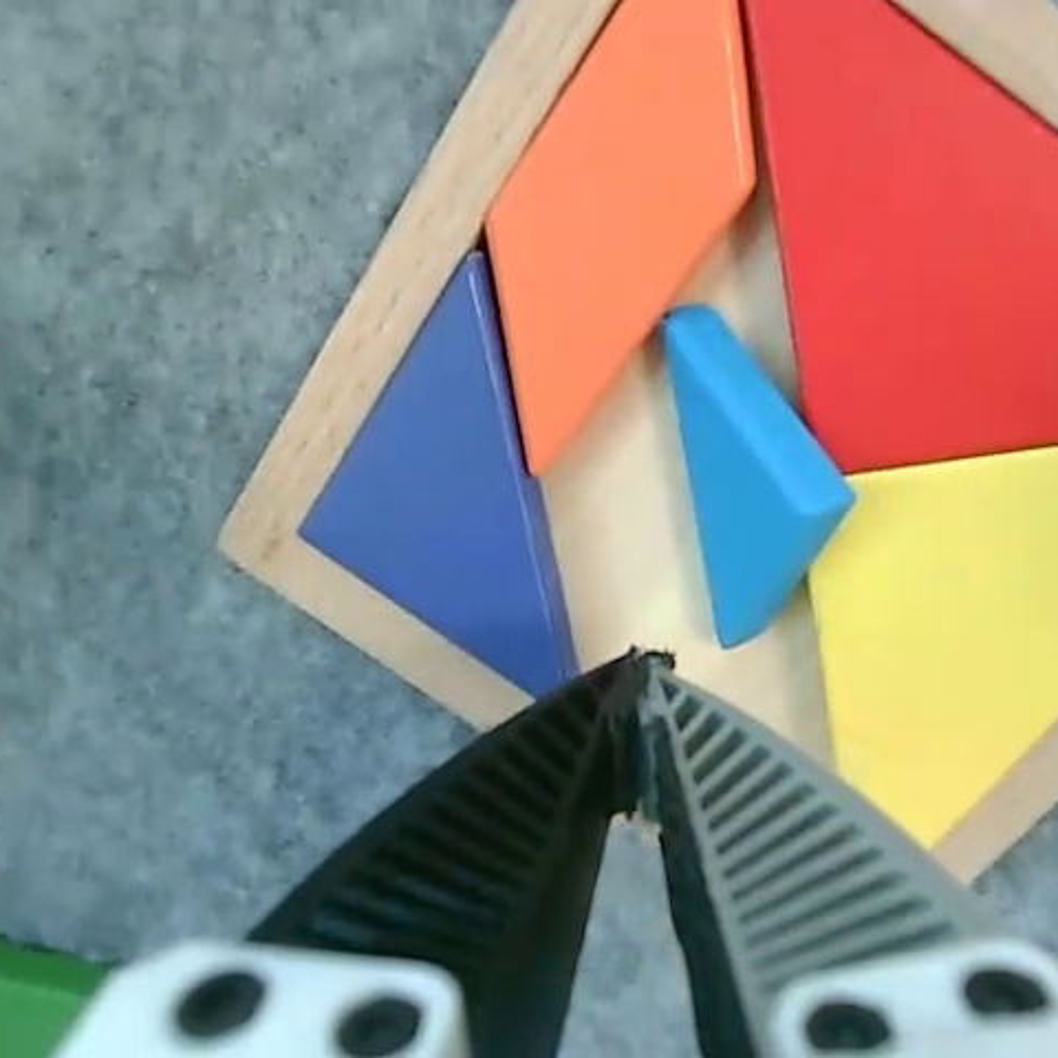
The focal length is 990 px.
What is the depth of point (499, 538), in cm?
13.9
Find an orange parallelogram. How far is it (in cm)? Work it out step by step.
Pixel: (622, 210)
Opposite edges: (518, 161), (693, 272)
Apparent size = √((693 − 518)² + (272 − 161)²) = 207 px
Actual size ≈ 2.5 cm
Depth = focal length × actual size / apparent size = 990 × 2.5 / 207 = 12.0 cm
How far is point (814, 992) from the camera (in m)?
0.074
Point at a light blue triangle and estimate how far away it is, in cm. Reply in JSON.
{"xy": [743, 474], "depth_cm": 12.5}
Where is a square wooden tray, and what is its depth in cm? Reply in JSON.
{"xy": [419, 263], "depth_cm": 13.0}
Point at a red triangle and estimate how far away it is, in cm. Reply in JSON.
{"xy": [986, 245], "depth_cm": 12.0}
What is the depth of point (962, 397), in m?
0.126
